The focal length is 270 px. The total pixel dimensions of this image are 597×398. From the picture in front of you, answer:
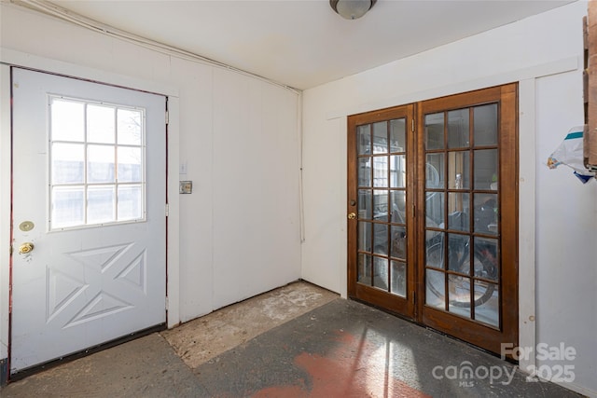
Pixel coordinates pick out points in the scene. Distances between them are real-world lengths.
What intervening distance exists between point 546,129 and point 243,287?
9.97 feet

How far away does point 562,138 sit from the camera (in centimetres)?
179

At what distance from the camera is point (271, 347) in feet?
7.24

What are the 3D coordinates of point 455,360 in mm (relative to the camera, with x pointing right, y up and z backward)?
(1201, -1233, -2029)

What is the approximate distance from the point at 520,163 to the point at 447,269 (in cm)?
102

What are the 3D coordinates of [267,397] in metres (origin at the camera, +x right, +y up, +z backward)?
(-0.20, -1.28, -1.71)

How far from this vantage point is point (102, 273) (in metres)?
2.13

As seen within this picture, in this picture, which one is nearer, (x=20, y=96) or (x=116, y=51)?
(x=20, y=96)

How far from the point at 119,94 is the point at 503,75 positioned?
301 centimetres

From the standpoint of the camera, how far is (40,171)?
1870 mm

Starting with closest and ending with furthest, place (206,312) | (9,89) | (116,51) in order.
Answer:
1. (9,89)
2. (116,51)
3. (206,312)

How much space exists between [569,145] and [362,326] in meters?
2.04

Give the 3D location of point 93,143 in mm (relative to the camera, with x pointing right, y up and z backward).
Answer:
(-1595, 436, -2068)

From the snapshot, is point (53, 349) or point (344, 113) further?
point (344, 113)

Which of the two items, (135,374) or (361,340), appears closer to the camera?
(135,374)

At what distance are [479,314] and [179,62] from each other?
3.44 m

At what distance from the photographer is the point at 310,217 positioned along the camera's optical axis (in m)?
3.53

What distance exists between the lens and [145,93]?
2.30 meters

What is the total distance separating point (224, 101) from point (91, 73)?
3.65ft

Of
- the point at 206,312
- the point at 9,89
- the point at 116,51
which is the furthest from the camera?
the point at 206,312

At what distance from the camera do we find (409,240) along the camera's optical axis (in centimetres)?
257

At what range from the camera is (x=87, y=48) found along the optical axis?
2.04 metres

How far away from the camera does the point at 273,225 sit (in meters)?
3.35
